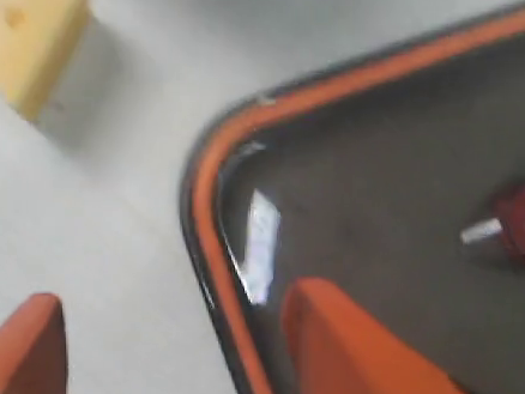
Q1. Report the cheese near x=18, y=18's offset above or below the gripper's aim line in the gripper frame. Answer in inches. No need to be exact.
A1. 2 in up

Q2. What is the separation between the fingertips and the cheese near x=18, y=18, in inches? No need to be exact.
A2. 5 in

